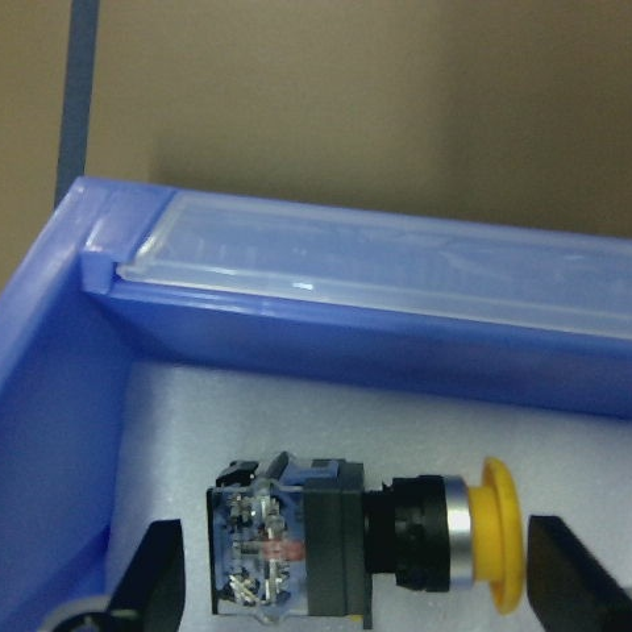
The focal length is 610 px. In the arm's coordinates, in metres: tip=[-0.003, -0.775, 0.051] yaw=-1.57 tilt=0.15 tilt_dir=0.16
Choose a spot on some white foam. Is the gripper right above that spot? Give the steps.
White foam: pixel (623, 481)
Going straight down, the gripper lands at: (351, 537)
Offset right in the picture ≈ 0.082 m
Offset up in the picture ≈ 0.009 m
Picture right, in the arm's axes = (cos(yaw), sin(yaw)) = (cos(-1.57), sin(-1.57)) = (0.001, -1.000)
Picture up, in the arm's axes = (-sin(yaw), cos(yaw)) = (1.000, 0.001)
Move = offset right · picture right + offset up · picture up = 0.082 · (0.001, -1.000) + 0.009 · (1.000, 0.001) = (0.009, -0.082) m
Target = tip + move = (-0.003, -0.775) + (0.009, -0.082) = (0.006, -0.857) m
Distance to move = √(0.009² + (-0.082)²) = 0.082 m
Lined up (within 0.02 m)? 0.082 ≥ 0.02, so no
